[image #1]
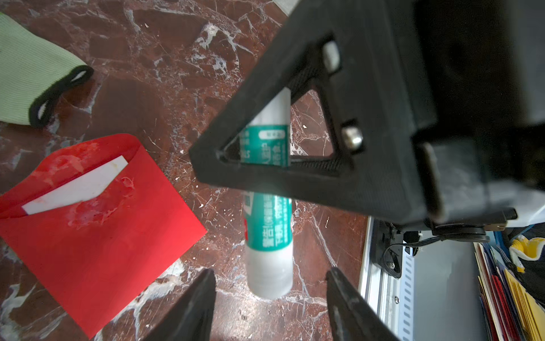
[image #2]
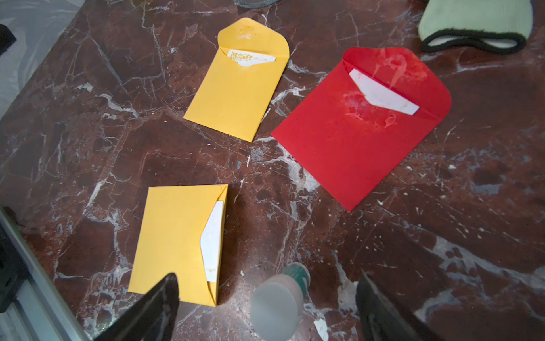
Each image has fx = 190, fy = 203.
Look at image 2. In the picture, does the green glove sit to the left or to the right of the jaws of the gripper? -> right
